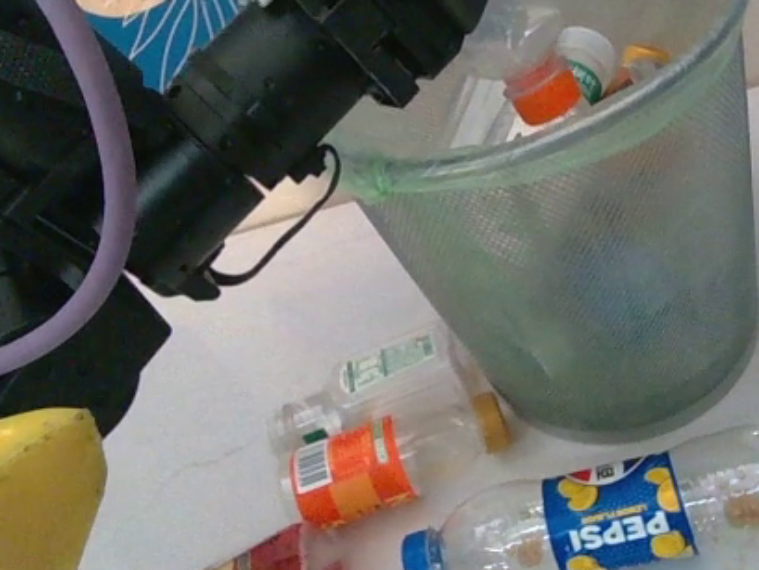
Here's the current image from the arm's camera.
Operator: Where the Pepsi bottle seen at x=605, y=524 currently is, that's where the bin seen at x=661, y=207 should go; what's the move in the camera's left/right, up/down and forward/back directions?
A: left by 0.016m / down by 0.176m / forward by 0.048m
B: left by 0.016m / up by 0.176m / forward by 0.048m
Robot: A
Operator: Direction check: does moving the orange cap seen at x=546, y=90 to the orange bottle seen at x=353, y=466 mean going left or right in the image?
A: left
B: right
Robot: A
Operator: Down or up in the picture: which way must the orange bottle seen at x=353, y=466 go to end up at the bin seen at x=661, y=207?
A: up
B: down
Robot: A
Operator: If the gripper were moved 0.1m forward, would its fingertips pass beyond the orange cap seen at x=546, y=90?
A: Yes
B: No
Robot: B
